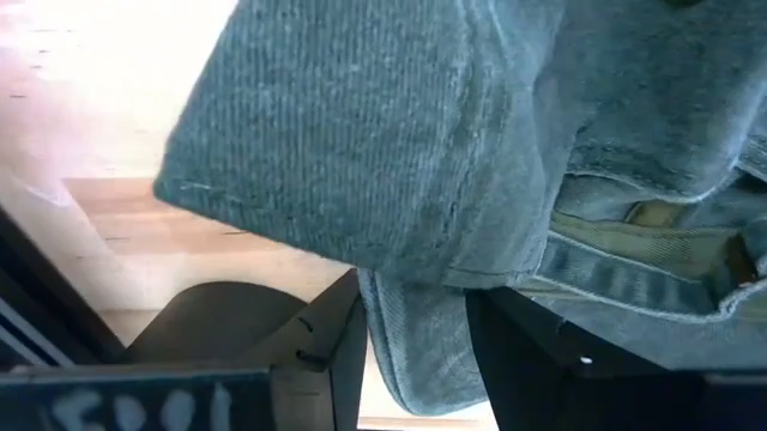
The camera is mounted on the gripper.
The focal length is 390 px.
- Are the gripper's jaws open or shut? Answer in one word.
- Open
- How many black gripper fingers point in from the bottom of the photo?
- There are two black gripper fingers.
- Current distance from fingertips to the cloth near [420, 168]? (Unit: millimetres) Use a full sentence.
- The cloth near [420, 168] sits 52 millimetres from the gripper's fingertips.
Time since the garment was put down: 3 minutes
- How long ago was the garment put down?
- The garment was put down 3 minutes ago.
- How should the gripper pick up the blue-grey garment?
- Pinch a loose edge of the fabric firmly and lift it slowly so it doesn't slip or snag.
